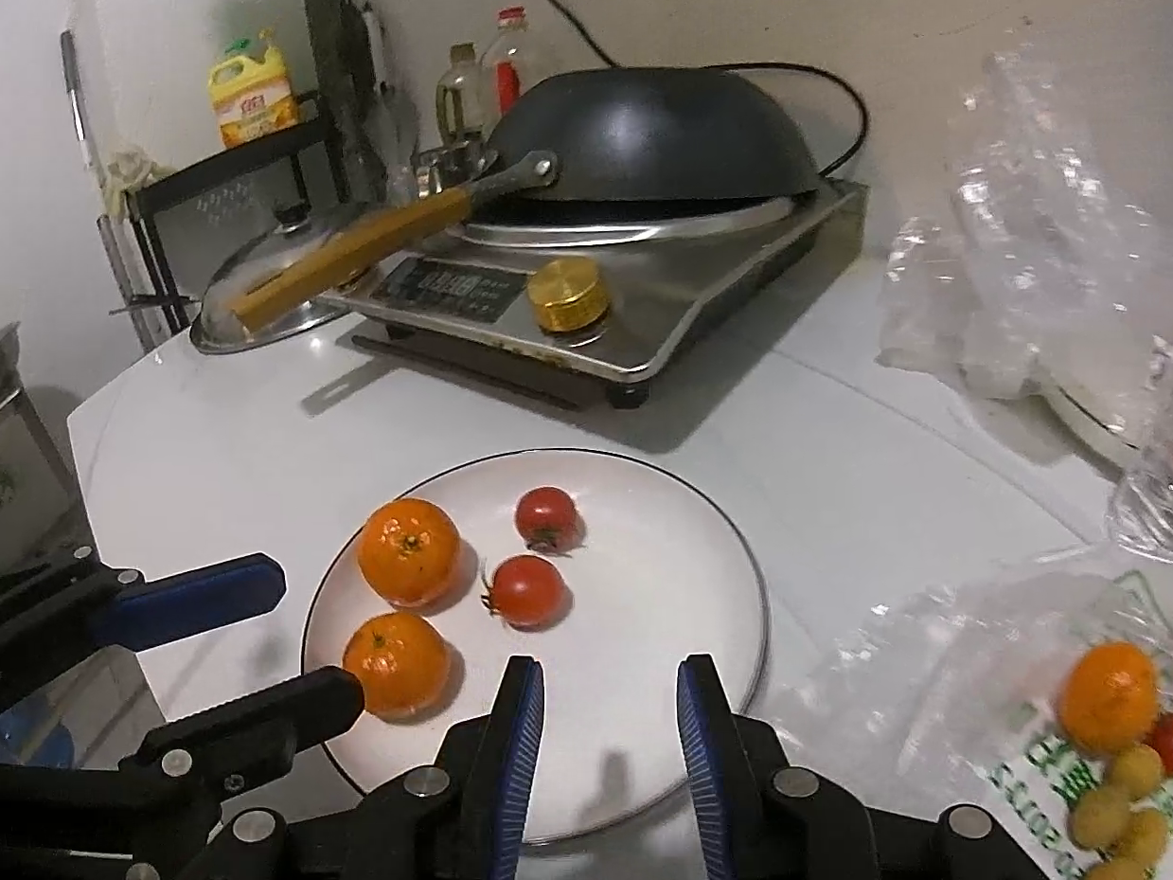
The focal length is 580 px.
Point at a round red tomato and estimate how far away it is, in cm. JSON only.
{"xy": [524, 593], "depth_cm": 21.7}
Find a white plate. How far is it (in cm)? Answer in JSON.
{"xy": [662, 580], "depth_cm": 23.9}
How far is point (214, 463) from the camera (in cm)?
34.9
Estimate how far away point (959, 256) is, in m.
0.278
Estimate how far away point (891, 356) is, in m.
0.373
